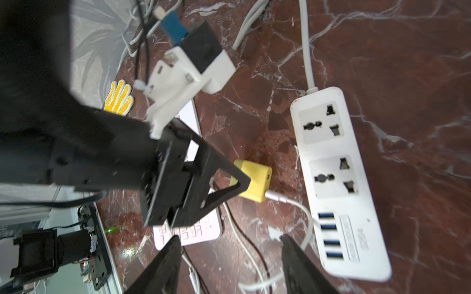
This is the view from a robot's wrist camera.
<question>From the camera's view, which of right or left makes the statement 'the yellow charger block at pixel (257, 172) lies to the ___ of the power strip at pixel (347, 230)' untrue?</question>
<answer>Right</answer>
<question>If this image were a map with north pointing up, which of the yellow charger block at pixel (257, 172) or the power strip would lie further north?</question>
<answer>The yellow charger block</answer>
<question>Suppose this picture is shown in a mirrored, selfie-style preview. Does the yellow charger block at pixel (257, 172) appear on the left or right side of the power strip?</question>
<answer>Right</answer>
